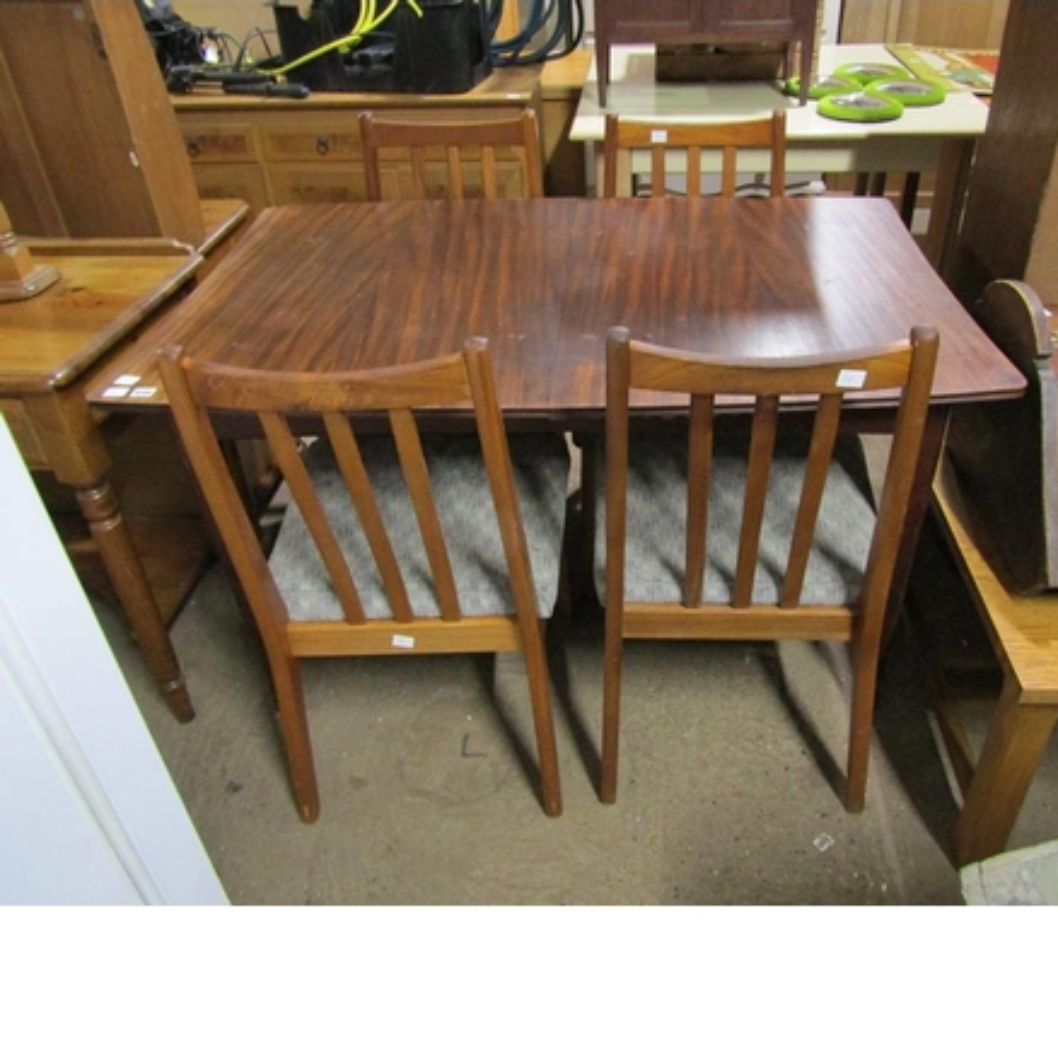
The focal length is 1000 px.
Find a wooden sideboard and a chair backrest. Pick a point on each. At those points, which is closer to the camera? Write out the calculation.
Wooden sideboard: at (320, 138), depth ≈ 291.9 cm
Chair backrest: at (353, 474), depth ≈ 133.8 cm
Compare the depths: 133.8 < 291.9
Closer: chair backrest
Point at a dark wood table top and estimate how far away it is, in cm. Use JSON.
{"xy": [568, 293], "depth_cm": 164.4}
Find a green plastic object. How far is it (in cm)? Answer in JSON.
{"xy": [861, 107], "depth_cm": 254.5}
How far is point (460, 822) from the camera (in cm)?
167.4
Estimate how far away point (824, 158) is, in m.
2.570
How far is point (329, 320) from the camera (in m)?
1.585
